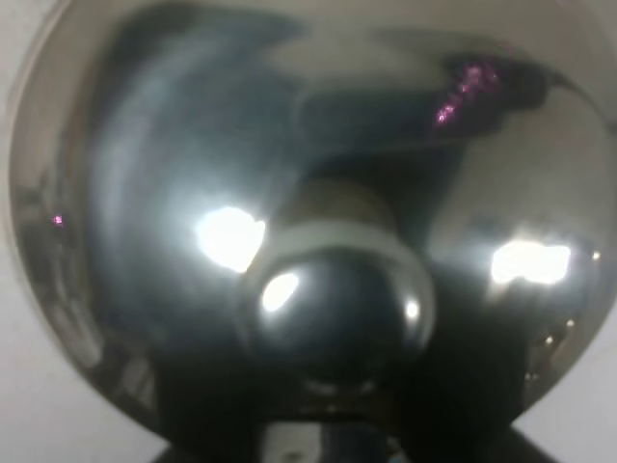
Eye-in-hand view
Q: Tell me the distance from the viewpoint to the surface at (43, 411).
A: That's 17.9 cm.
Q: How far off is the surface at (15, 303) from whoever took this picture?
A: Estimated at 16.8 cm.
Q: In this picture, how far from the camera is the surface at (58, 355)?
A: It's about 17.3 cm away.
Q: How far is the surface at (611, 414) located from the surface at (38, 344)?
A: They're about 17.3 cm apart.
